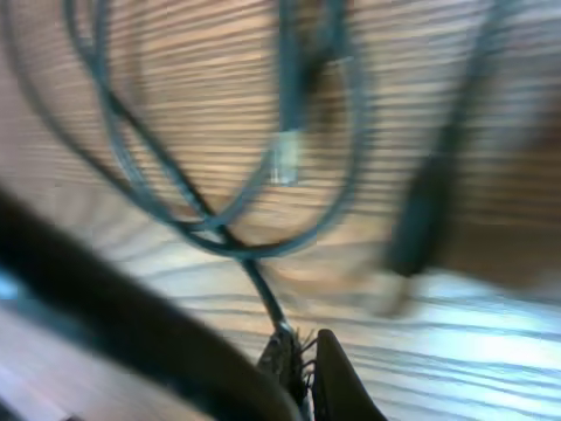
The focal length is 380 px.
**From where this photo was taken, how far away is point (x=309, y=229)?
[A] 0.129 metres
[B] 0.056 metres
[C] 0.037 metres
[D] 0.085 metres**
A

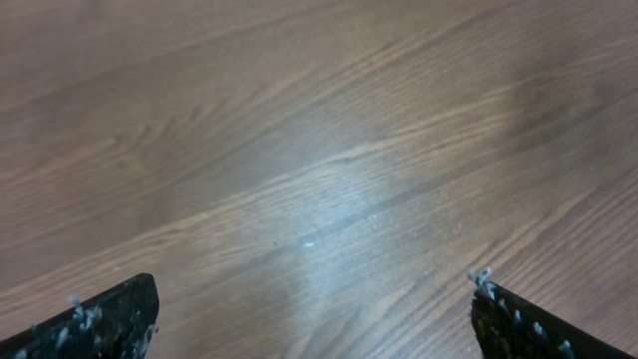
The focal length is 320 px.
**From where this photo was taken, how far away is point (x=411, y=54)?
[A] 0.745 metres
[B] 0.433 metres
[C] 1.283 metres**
B

